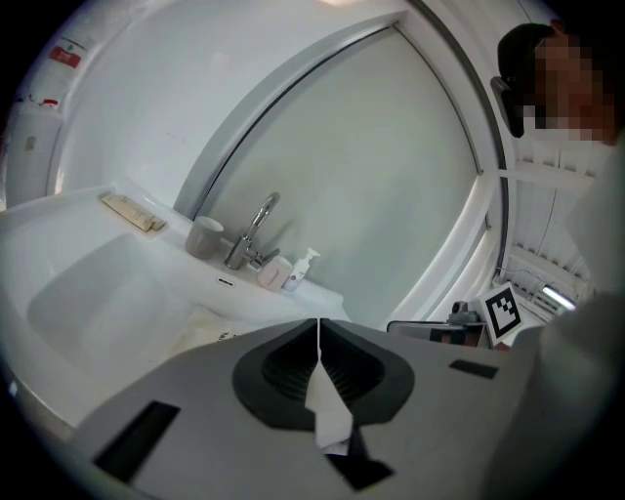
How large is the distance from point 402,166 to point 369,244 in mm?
492

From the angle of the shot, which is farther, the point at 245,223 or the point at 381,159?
the point at 381,159

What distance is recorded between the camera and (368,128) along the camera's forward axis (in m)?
0.575

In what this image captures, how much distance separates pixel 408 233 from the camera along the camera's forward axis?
34.59 inches

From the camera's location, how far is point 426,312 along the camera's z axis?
42.22 inches

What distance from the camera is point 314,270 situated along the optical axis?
2.421ft

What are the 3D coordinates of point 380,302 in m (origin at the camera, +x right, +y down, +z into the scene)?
(0.485, 0.404, 1.009)

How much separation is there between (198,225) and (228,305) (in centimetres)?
24.1

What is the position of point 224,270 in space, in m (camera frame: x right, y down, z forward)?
(-0.257, 0.065, 0.375)

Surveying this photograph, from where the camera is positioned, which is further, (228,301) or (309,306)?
(309,306)

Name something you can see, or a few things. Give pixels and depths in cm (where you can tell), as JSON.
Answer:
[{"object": "faucet", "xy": [257, 226]}, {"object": "grey cup", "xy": [205, 236], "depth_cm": 31.8}, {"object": "bag", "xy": [207, 334], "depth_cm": 29.9}]

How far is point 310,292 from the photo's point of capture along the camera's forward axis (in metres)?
0.600

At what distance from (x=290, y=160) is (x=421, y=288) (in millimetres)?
1350

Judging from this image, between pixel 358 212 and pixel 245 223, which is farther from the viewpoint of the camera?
pixel 358 212

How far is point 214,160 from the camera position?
42.0 cm

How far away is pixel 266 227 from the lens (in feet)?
1.947

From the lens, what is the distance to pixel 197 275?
33.5cm

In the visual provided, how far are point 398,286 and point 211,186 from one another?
1.299m
